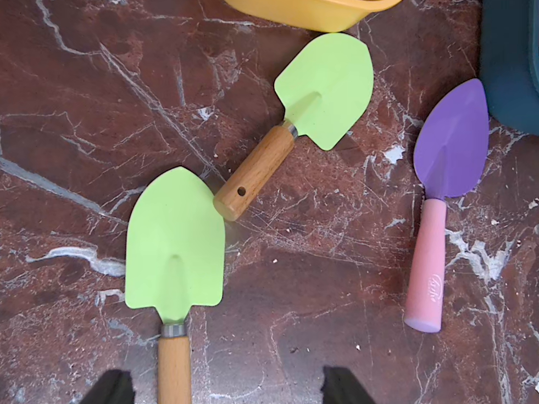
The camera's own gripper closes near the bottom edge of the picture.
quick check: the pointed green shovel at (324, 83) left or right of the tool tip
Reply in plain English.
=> Pretty sure it's right.
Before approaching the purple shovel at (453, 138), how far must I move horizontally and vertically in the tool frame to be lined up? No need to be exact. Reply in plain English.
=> Shift 21cm right and 3cm down.
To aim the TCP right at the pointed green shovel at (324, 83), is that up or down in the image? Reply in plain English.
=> Up in the wrist-cam view.
